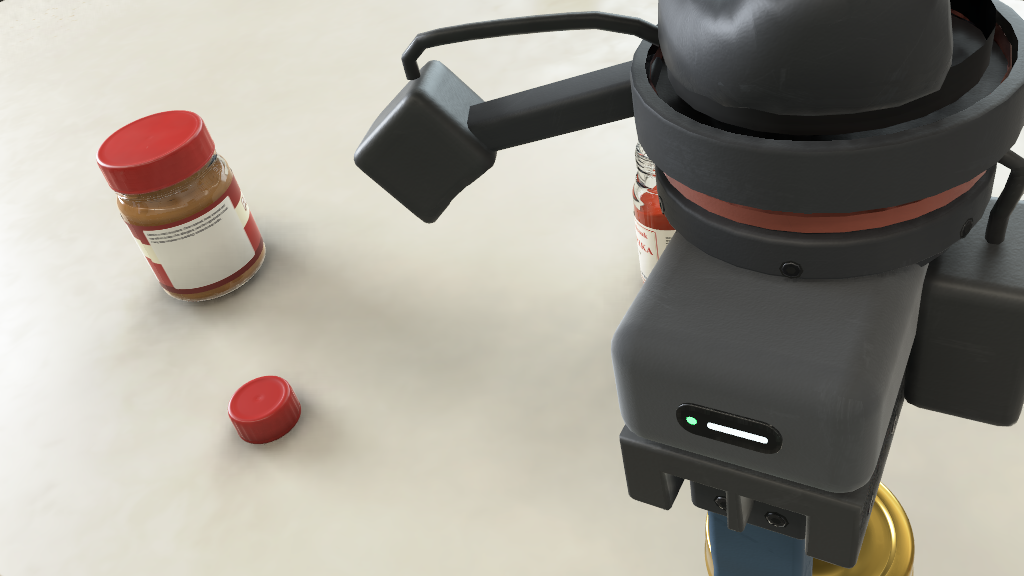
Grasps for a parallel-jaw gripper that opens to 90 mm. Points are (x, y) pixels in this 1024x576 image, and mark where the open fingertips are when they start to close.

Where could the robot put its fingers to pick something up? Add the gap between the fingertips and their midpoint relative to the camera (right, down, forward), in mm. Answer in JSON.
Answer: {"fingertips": [[220, 440], [313, 390]], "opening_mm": 60, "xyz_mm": [-144, 75, 531]}

